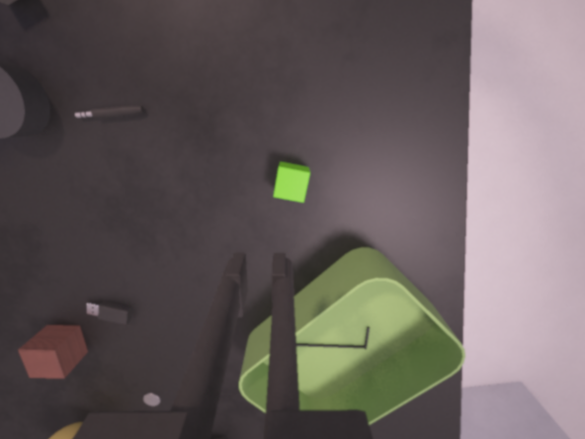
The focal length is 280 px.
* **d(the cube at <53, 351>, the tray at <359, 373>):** 288 mm
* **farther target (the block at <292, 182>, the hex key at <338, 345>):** the hex key
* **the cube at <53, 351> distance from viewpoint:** 245 mm
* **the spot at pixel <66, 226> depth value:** 238 mm
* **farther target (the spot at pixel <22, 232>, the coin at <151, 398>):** the coin at <151, 398>
